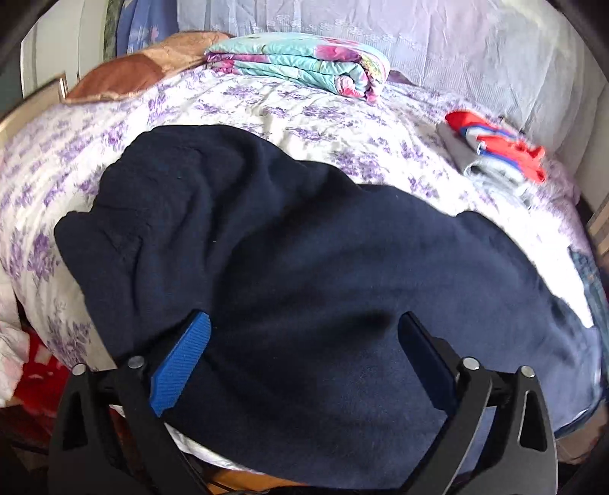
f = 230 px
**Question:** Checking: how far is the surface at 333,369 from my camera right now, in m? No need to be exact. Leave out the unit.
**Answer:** 0.10

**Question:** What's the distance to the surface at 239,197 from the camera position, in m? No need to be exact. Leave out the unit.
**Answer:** 0.11

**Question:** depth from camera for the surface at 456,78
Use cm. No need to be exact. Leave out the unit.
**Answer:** 53

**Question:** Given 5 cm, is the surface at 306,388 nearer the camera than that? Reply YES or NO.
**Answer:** NO

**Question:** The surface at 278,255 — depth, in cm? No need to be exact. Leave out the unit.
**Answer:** 11

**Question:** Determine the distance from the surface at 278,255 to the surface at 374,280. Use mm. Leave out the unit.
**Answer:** 51

